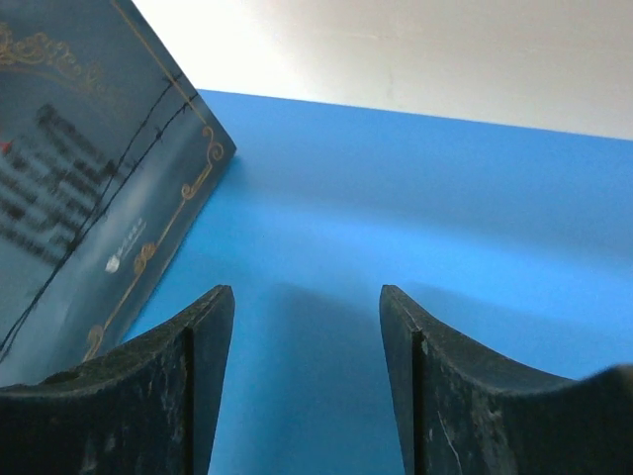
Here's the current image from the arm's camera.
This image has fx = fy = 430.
1. Find the distance between the spot at pixel x=399, y=314 and the camera.
A. 9.2 inches
B. 19.0 inches
C. 4.4 inches
C
2. Find the distance between the spot at pixel x=41, y=181 and the camera.
A. 2.7 inches
B. 11.1 inches
C. 5.4 inches
C
3. Find the distance between the spot at pixel x=243, y=211 and the camera.
A. 22.8 inches
B. 13.4 inches
C. 7.8 inches
C
